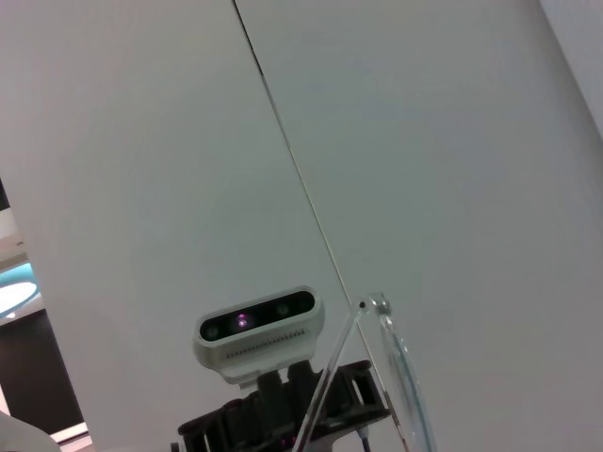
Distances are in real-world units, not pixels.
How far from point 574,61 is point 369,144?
257 mm

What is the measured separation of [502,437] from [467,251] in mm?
226

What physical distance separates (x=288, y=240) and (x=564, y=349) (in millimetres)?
358

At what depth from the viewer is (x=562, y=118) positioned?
697 mm

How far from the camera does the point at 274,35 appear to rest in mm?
741

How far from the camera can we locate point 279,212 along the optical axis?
0.731m

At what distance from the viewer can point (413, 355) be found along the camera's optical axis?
706 millimetres

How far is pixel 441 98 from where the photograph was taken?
28.07 inches

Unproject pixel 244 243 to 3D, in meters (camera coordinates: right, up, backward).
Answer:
(-0.082, -0.021, -0.735)

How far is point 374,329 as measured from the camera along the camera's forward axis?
2.341 feet

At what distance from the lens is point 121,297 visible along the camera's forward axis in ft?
2.478

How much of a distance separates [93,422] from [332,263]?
376 millimetres

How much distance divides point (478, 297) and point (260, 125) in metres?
0.348

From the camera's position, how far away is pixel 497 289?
69.7cm

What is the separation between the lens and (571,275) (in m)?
0.690

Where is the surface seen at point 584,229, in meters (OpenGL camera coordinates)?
(0.332, -0.002, -0.691)

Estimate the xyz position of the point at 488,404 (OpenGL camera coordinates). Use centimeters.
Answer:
(21.8, -21.4, -69.4)

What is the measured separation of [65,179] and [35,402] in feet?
8.127
